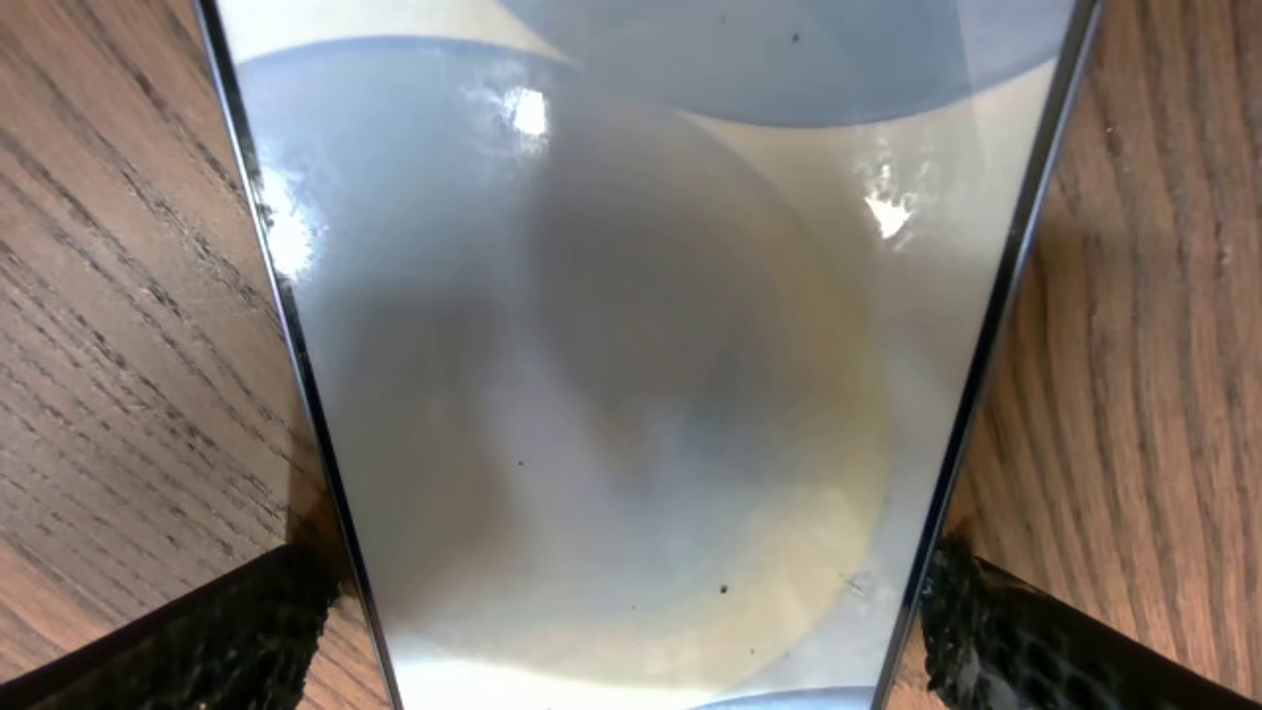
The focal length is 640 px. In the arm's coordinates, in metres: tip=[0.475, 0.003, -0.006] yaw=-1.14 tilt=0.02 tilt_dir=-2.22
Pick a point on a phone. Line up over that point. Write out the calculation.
Phone: pixel (645, 217)
Spot straight below the gripper: (626, 583)
Error right in the image ≈ 0.001 m
Error up in the image ≈ 0.056 m
Image right, in the arm's axes = (cos(yaw), sin(yaw)) = (cos(-1.14), sin(-1.14)) = (0.418, -0.909)
Image up, in the arm's axes = (-sin(yaw), cos(yaw)) = (0.909, 0.418)
Move = error right × image right + error up × image up = 0.001 × (0.418, -0.909) + 0.056 × (0.909, 0.418) = (0.051, 0.022) m
Target = tip + move = (0.475, 0.003) + (0.051, 0.022) = (0.526, 0.025) m
Length of the move = √(0.051² + 0.022²) = 0.056 m
Lined up to begin with (within 0.02 m)? 0.056 ≥ 0.02, so no
